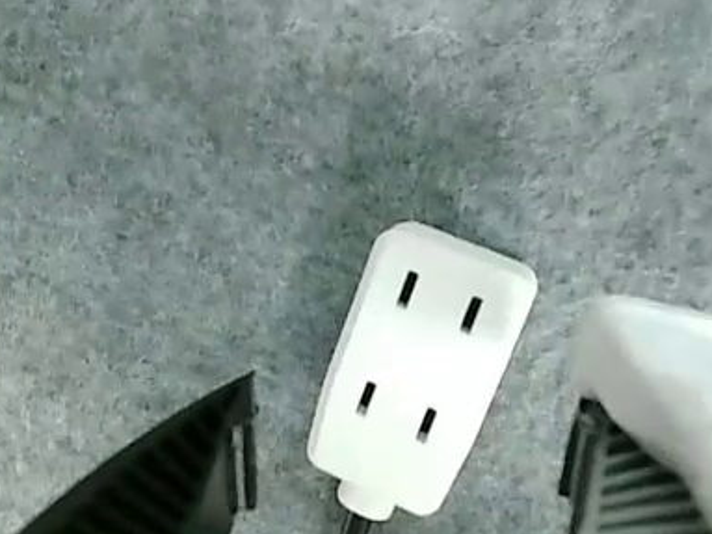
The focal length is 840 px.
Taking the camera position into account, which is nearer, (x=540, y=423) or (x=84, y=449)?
(x=540, y=423)

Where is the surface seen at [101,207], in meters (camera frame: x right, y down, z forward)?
(-0.062, -0.015, 0.202)

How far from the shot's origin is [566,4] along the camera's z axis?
176 millimetres

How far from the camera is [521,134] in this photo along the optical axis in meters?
0.18

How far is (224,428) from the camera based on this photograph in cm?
12.2

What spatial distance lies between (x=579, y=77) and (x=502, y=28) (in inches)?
0.73

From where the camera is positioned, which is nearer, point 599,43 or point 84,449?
point 599,43

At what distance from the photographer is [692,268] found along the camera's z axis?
6.91 inches

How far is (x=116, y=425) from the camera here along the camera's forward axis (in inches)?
8.20

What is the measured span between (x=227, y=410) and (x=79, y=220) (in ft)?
0.32

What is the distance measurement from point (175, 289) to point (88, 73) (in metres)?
0.06

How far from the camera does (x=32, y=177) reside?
20.5 cm

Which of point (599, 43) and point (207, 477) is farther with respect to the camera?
point (599, 43)

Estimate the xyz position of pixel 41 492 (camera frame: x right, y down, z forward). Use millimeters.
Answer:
(-83, 59, 216)

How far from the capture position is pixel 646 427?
10.6cm

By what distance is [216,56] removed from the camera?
0.630 ft

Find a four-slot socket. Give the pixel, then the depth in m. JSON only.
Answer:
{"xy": [424, 367], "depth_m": 0.166}

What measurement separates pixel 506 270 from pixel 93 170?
10.3 cm
